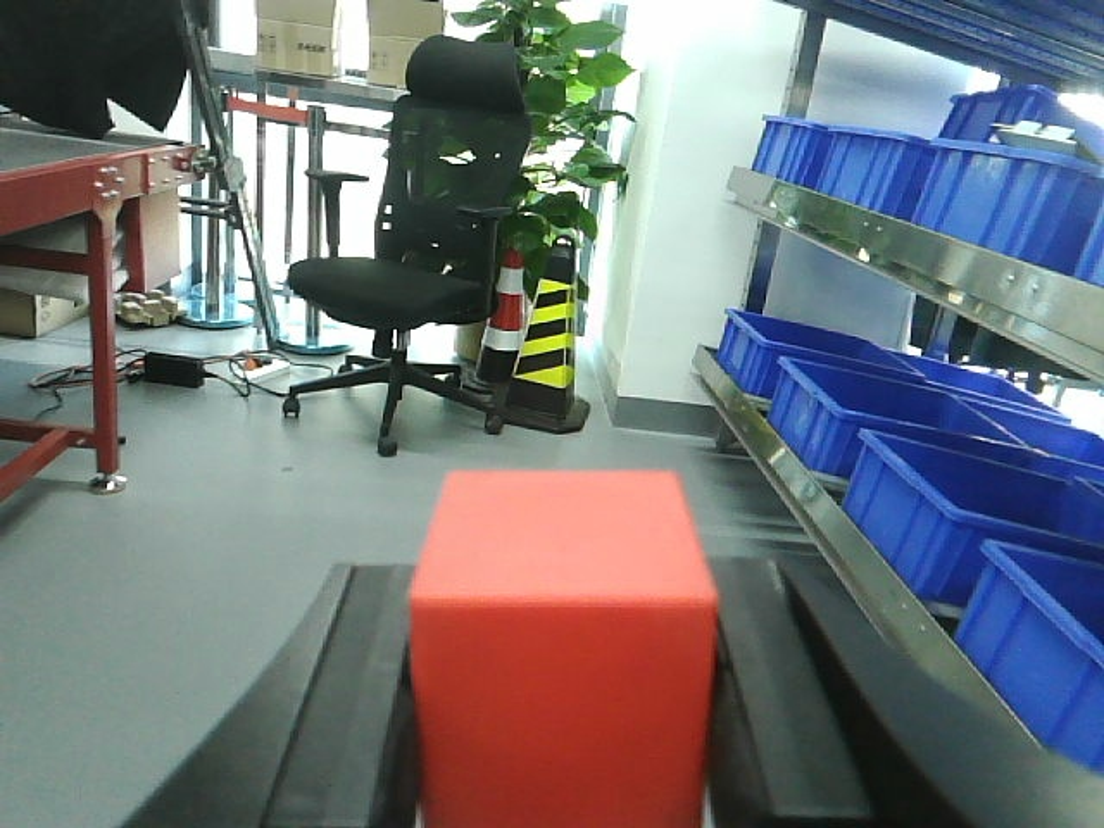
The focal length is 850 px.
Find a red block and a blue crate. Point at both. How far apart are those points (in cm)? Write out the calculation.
Red block: pixel (564, 595), depth ≈ 8.3 cm
Blue crate: pixel (1028, 630), depth ≈ 114.0 cm
Gap across the image ≈ 69.8 cm
Depth gap = 114.0 - 8.3 = 105.7 cm
Distance = sqrt(gap across the image^2 + depth gap^2) = sqrt(69.8^2 + 105.7^2) = 126.7 cm
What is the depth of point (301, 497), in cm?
214.8
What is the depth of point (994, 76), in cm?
251.7
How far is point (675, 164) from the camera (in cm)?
260.9
